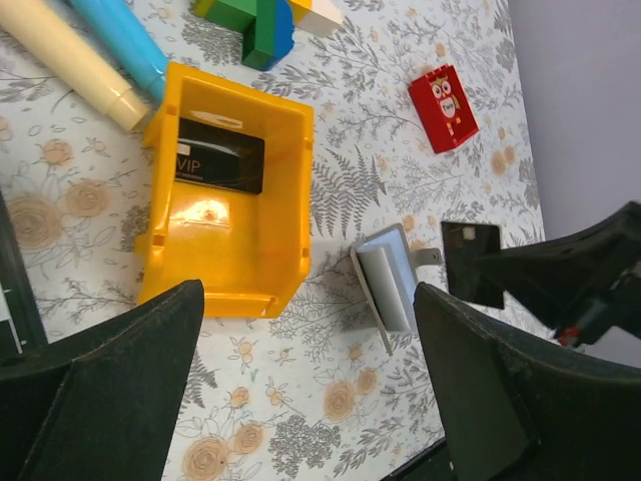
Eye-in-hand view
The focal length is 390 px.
**Question:** Please determine whether point (x=81, y=76) is closer to the camera than point (x=409, y=195).
a) No b) Yes
**Answer:** b

**Question:** What is the true 3D distance from point (x=39, y=296) to point (x=558, y=286)?
a) 68 cm b) 38 cm c) 122 cm
**Answer:** b

**Question:** How far does point (x=153, y=72) lie from the point of view of this shot?
a) 31 cm b) 103 cm c) 189 cm d) 56 cm
**Answer:** a

**Question:** depth of point (x=618, y=253)
a) 25 cm b) 13 cm
**Answer:** a

